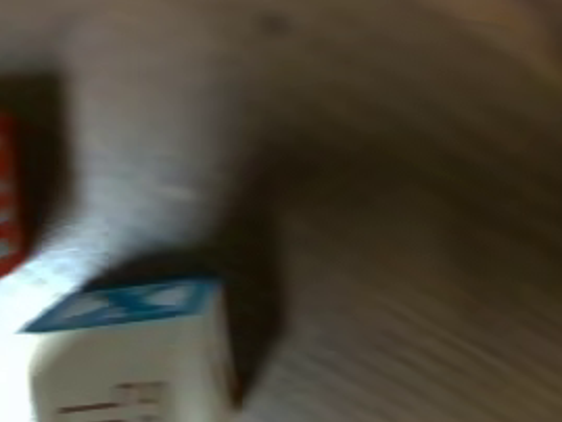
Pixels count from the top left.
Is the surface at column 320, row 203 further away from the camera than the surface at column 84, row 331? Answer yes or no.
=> Yes.
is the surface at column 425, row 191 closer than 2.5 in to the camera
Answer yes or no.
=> No.
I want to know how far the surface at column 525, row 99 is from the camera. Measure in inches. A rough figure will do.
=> 5
